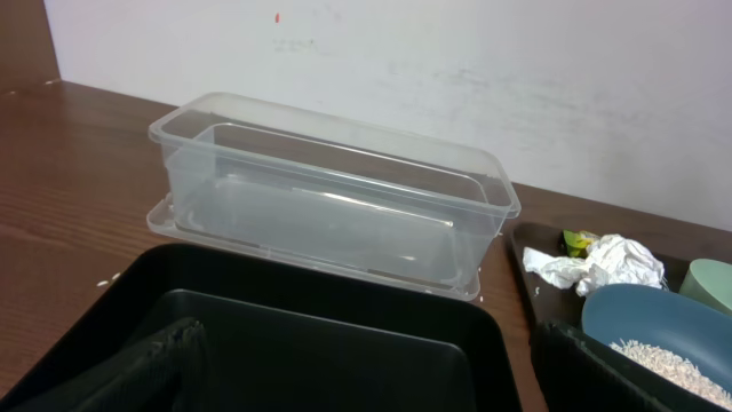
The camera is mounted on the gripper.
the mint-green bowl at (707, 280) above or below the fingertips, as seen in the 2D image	above
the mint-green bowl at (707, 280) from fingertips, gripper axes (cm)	right by 34.6, down by 16.1, forward by 23.4
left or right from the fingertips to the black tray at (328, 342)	left
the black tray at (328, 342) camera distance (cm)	28.1
